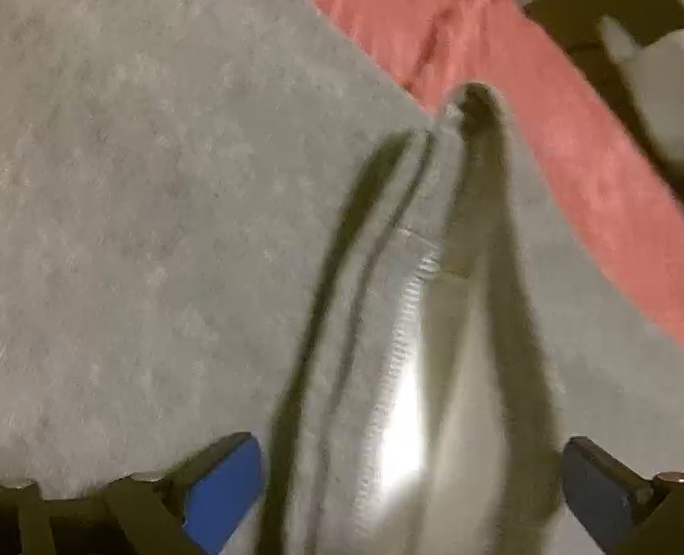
1. I'm checking: the grey pants at (43,187) further than 64 mm from the camera?
A. Yes
B. No
A
2. Which is at a greater distance from the camera, the spot at (193,388) or the spot at (681,149)?
A. the spot at (193,388)
B. the spot at (681,149)
B
3. Compute the depth of the spot at (43,415) in camera coordinates.
A. 16 mm
B. 119 mm
C. 60 mm
D. 31 mm
B
4. Give me the depth of the spot at (117,110).
A. 735 mm
B. 154 mm
C. 259 mm
D. 436 mm
B
5. Estimate how far from the lens the spot at (680,39) is.
A. 2499 mm
B. 1156 mm
B
6. I want to know how far the spot at (297,416) is from the camera.
A. 1432 mm
B. 164 mm
C. 695 mm
D. 338 mm
B
7. how far away is the spot at (2,339) from the camera in this shot
A. 69 mm
B. 118 mm
B
